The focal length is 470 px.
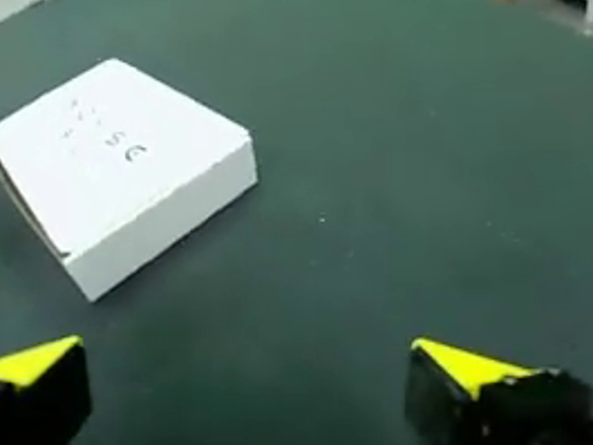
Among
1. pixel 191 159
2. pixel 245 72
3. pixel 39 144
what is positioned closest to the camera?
pixel 191 159

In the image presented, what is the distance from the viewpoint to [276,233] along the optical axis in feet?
0.991

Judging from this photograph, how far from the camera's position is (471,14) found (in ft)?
1.616

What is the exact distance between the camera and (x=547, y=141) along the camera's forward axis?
0.338 metres

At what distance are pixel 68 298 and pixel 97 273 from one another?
1.43 inches

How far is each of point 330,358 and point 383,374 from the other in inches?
1.17

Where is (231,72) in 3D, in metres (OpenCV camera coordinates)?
(-0.062, -0.147, 0.441)

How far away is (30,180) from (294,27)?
0.335 m

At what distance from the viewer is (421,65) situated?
424 mm

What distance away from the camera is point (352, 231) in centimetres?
29.8

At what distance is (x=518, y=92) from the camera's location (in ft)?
1.259

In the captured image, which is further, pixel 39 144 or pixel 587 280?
pixel 39 144

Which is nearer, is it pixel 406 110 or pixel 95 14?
pixel 406 110

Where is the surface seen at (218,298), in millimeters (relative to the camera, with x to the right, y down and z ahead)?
(-45, 45, 272)

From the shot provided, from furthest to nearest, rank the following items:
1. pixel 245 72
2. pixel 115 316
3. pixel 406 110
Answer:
pixel 245 72 → pixel 406 110 → pixel 115 316

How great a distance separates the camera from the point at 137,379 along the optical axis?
0.780 feet

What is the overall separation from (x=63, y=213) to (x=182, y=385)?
0.433 feet

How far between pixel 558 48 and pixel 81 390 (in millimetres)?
530

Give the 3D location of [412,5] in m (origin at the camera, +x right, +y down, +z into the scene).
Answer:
(0.149, -0.259, 0.518)

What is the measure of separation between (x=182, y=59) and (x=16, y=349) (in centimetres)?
34.5

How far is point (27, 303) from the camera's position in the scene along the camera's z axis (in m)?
0.272

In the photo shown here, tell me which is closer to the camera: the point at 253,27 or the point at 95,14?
the point at 253,27

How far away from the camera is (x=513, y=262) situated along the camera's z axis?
0.270 m
